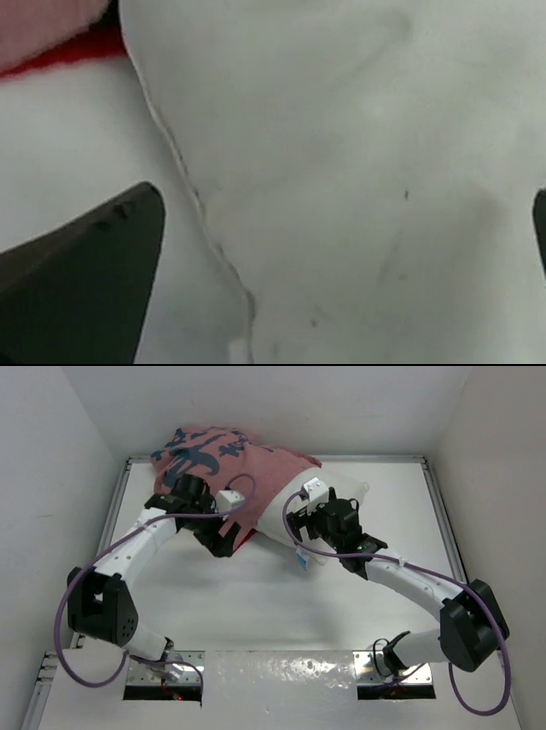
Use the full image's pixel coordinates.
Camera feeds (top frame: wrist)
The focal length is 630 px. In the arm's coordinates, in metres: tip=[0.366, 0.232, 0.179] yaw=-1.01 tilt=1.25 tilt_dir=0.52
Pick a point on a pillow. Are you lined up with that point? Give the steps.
Pillow: pixel (476, 113)
Going straight down, the gripper lands at: (334, 232)
Offset right in the picture: about 0.040 m
Offset up in the picture: about 0.032 m
Picture right, in the arm's axes = (cos(yaw), sin(yaw)) = (cos(-1.01), sin(-1.01)) = (0.532, -0.847)
Picture up, in the arm's axes = (-sin(yaw), cos(yaw)) = (0.847, 0.532)
Move = offset right * picture right + offset up * picture up = 0.040 * (0.532, -0.847) + 0.032 * (0.847, 0.532) = (0.048, -0.017) m
Goal = tip + move = (0.366, 0.232) + (0.048, -0.017) = (0.414, 0.215) m
Length of the move = sqrt(0.048^2 + (-0.017)^2) = 0.051 m
Lined up (within 0.02 m)? 0.051 >= 0.02, so no
